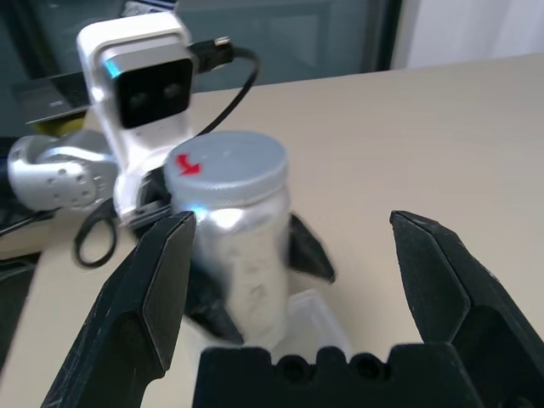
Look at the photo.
**Question:** What's the distance to the spot at (61, 270) from the camera position?
A) 151 millimetres B) 69 millimetres C) 329 millimetres
**Answer:** C

**Question:** distance the spot at (69, 320) and the spot at (374, 164)
A) 383 millimetres B) 237 millimetres
**Answer:** A

**Question:** Does the spot at (353, 150) appear closer to the camera than the spot at (69, 320) in this picture?
A) Yes B) No
**Answer:** B

